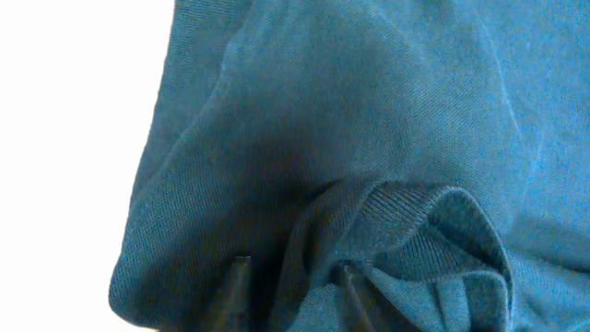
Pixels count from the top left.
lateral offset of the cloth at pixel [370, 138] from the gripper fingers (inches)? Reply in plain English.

Best guess: 1.1 inches right.

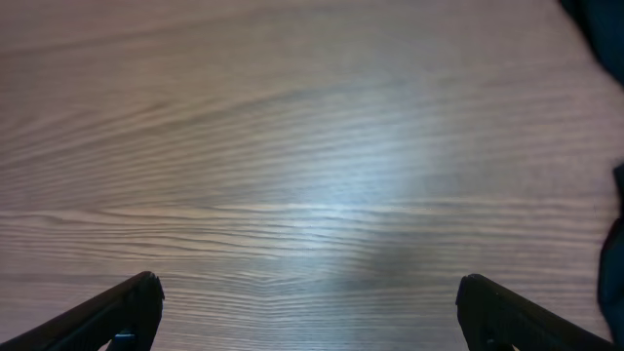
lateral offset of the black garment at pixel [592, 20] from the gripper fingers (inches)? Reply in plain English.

Best guess: 9.7 inches right.

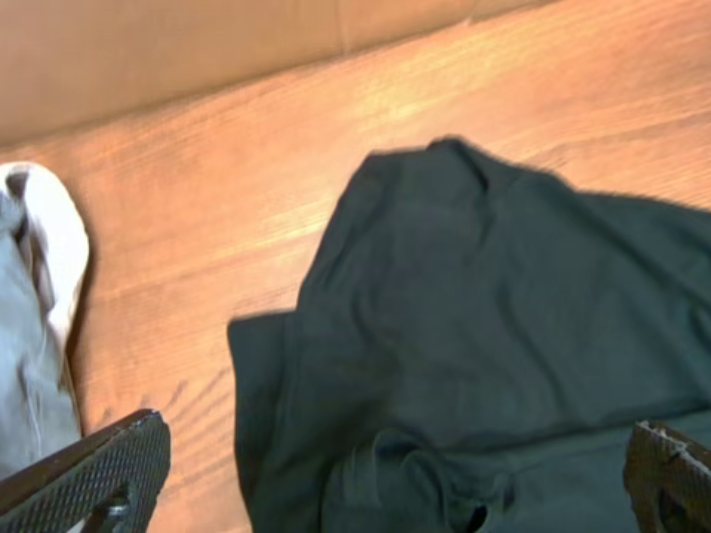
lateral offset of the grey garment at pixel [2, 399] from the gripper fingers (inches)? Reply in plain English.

Best guess: 10.2 inches left.

